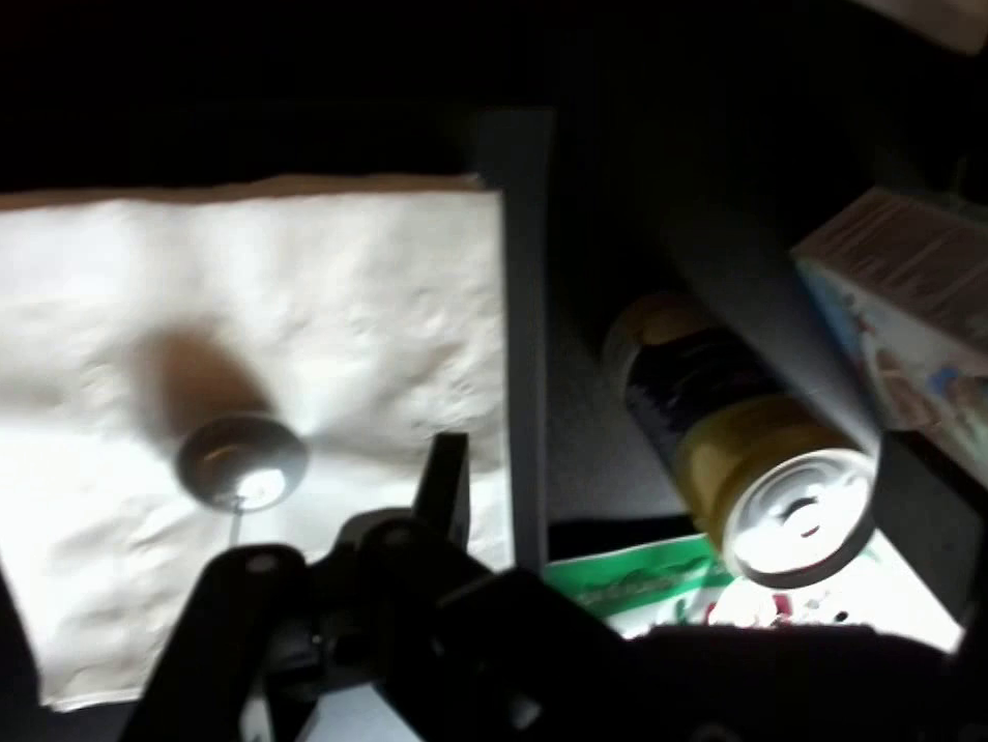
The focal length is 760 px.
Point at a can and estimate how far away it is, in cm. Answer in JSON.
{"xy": [773, 474], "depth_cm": 22.7}
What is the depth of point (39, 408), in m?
0.23
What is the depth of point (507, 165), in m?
0.27
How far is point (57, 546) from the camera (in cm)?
24.3
